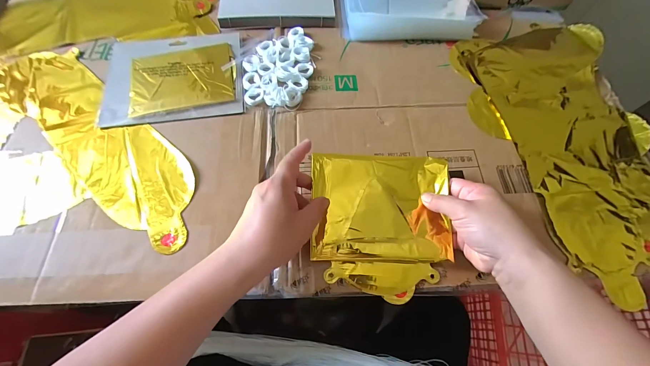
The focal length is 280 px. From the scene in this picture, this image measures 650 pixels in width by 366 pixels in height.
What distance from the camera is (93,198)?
346 mm

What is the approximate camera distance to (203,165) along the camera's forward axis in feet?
1.198

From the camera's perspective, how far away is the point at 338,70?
1.457 ft

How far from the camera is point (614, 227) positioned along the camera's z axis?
34.1 centimetres

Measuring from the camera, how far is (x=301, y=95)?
1.354 feet

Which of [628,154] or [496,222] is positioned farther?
[628,154]

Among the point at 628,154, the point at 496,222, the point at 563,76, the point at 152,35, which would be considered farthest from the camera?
the point at 152,35

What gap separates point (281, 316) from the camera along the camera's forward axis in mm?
987

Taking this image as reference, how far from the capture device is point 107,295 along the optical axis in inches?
11.88

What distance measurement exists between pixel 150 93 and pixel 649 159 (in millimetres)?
700

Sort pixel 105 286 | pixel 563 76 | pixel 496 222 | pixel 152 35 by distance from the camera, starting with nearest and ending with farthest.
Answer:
pixel 496 222, pixel 105 286, pixel 563 76, pixel 152 35

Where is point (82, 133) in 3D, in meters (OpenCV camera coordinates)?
(-0.331, -0.067, 0.388)

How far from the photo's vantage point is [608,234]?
338 millimetres

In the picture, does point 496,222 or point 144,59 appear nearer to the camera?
point 496,222

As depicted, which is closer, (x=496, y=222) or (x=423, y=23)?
(x=496, y=222)

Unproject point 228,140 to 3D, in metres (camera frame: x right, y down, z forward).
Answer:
(-0.130, -0.058, 0.383)

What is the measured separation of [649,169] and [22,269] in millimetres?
774

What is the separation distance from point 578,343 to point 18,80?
74.8 centimetres

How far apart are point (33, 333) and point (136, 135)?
0.728 meters

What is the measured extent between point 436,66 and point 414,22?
0.286ft

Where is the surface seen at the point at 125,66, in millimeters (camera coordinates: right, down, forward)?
(-308, -180, 438)

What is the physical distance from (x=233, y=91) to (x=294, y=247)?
0.879 ft

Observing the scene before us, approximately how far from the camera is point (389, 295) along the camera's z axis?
1.015 ft
